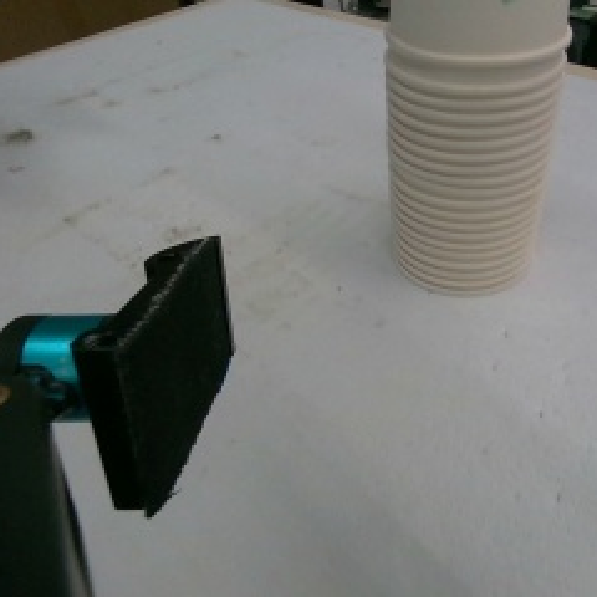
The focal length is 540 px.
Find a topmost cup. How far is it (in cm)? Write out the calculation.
Pixel: (451, 28)
Edge pixels: (389, 28), (565, 28)
Apparent size = 565 - 389 = 176 px
Physical size: about 6.4 cm
Depth = focal length * physical size / apparent size = 540 * 6.4 / 176 = 19.6 cm
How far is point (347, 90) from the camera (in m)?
0.44
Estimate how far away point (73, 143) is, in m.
0.40
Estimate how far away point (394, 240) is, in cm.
27.1
